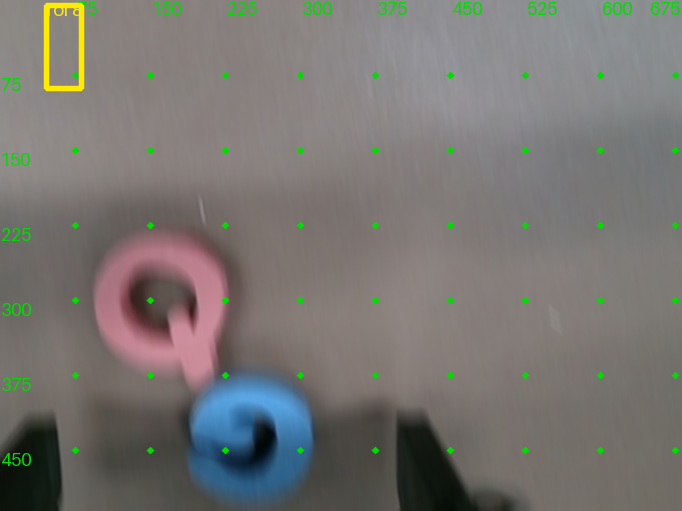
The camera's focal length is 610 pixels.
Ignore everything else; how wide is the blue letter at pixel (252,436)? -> 0.031m
